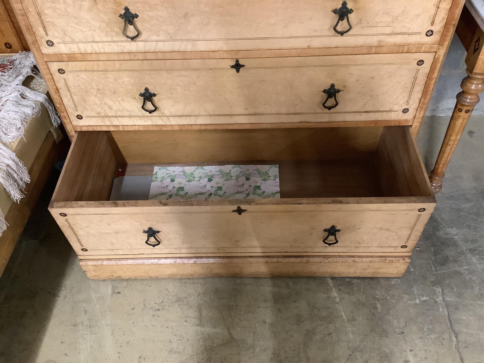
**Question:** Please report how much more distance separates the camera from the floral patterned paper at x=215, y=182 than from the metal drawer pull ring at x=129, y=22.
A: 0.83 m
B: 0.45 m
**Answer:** B

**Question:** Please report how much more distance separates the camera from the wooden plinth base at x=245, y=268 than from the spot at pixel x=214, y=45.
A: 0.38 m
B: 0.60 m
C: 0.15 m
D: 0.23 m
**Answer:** D

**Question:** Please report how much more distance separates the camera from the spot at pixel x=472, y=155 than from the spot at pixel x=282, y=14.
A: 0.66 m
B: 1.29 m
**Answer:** A

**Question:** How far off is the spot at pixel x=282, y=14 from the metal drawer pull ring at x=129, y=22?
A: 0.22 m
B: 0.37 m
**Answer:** B

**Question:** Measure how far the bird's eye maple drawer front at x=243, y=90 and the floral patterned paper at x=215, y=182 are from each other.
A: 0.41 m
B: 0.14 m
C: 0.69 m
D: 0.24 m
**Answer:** A

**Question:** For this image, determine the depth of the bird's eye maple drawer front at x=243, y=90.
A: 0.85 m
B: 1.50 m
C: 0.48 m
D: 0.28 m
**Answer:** B

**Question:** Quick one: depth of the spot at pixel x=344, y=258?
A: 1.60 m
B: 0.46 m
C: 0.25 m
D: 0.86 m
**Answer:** A

